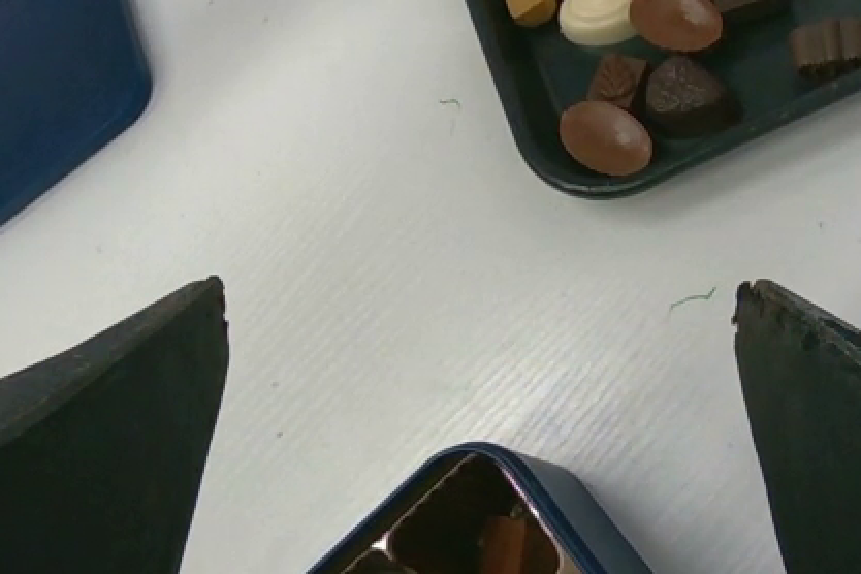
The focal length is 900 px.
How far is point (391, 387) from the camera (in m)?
0.340
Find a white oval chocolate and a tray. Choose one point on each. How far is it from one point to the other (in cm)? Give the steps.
White oval chocolate: at (597, 7), depth ≈ 35.0 cm
Tray: at (7, 85), depth ≈ 51.3 cm
Difference across the image ≈ 32.1 cm
Depth difference = 51.3 − 35.0 = 16.3 cm
Straight-line distance = √(difference across the image² + depth difference²) = √(32.1² + 16.3²) = 36.0 cm
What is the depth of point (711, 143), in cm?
30.1
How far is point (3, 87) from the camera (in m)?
0.514
